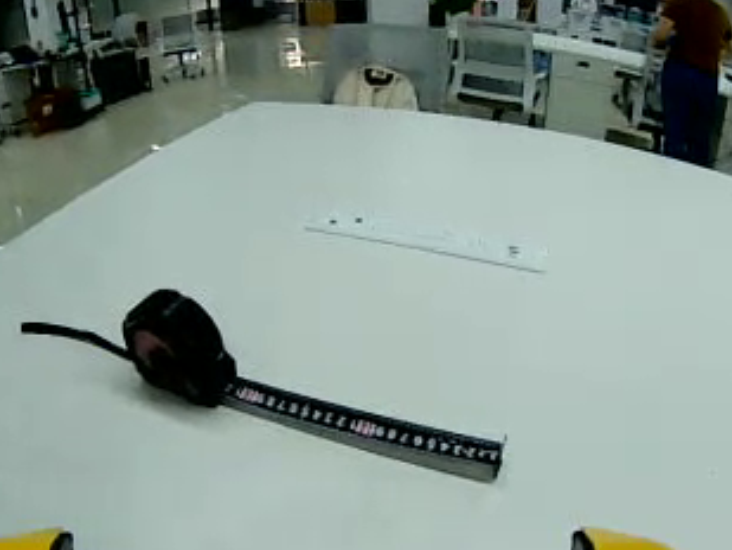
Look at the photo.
line length the surface at (726, 152) to the surface at (482, 84): 5.2 ft
depth reading for the surface at (612, 155): 3.0 ft
the surface at (726, 152) depth estimate: 7.9 ft
the surface at (669, 96) depth (from camera): 7.4 ft
